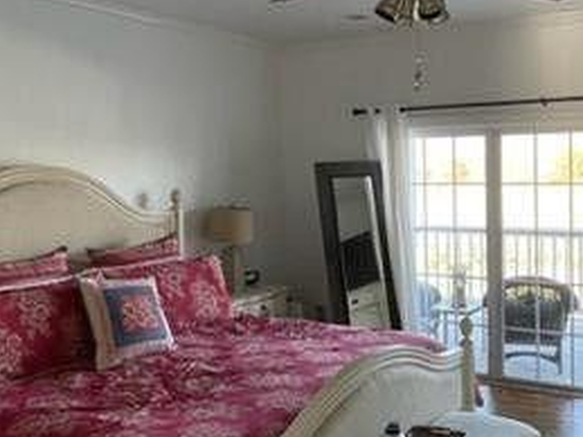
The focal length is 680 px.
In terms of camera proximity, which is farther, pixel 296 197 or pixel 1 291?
pixel 296 197

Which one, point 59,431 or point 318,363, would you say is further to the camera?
point 318,363

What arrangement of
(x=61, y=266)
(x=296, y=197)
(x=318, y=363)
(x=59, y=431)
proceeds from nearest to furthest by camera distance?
(x=59, y=431) < (x=318, y=363) < (x=61, y=266) < (x=296, y=197)

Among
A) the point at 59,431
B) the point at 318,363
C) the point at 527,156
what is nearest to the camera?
the point at 59,431

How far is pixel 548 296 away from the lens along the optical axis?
4.48 m

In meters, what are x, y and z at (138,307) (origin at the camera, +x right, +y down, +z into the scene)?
(-0.67, 0.40, 3.29)

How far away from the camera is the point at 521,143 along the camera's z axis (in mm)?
4523

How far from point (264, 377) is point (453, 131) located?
103 inches

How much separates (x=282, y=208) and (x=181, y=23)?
1668 millimetres

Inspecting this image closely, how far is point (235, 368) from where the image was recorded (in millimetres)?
3025

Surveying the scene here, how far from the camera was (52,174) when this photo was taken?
385 cm

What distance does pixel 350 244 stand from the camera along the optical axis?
15.8ft

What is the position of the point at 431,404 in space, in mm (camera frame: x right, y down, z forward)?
(623, 810, 2964)

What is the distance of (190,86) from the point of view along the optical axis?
188 inches

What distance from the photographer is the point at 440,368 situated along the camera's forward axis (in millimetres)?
3050

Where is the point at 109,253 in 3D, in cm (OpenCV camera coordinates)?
(-95, 18, 388)

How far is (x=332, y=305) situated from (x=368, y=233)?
60 centimetres

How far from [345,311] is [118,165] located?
5.62ft

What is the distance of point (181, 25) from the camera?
4.66 m

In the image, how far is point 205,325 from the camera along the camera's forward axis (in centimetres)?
378

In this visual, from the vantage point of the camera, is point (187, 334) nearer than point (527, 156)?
Yes

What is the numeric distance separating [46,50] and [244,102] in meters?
1.61

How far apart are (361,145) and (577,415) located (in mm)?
2429
